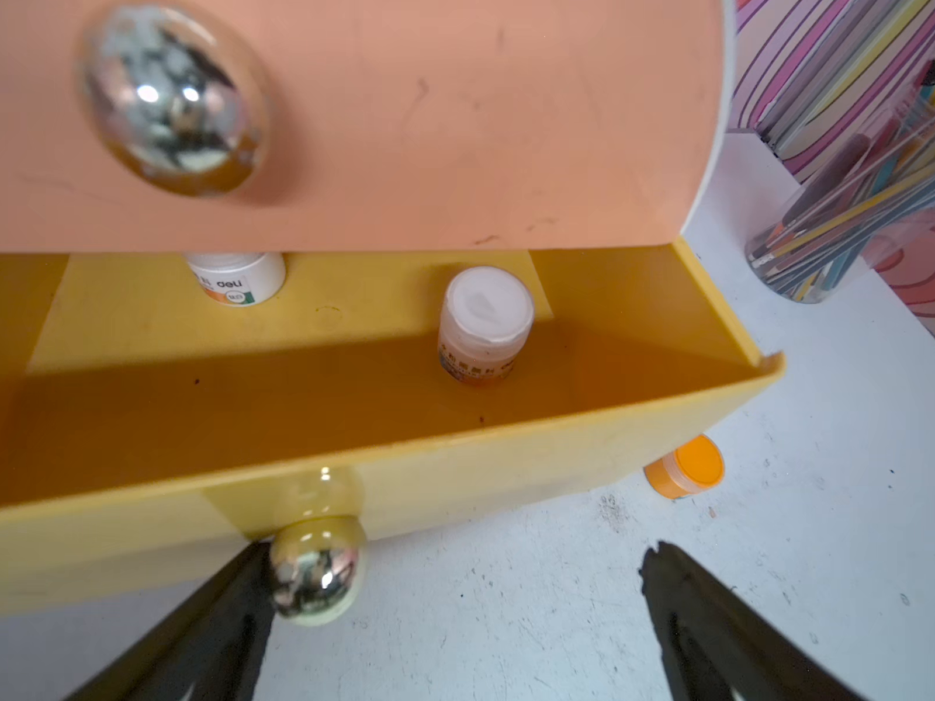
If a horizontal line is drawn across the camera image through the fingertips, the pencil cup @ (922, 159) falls above it.
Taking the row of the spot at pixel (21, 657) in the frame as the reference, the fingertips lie above it.
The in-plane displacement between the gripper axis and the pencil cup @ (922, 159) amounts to 31.4 cm right and 7.4 cm up.
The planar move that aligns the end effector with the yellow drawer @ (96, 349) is 16.9 cm left and 0.4 cm up.
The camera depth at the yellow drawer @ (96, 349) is 18.2 cm.
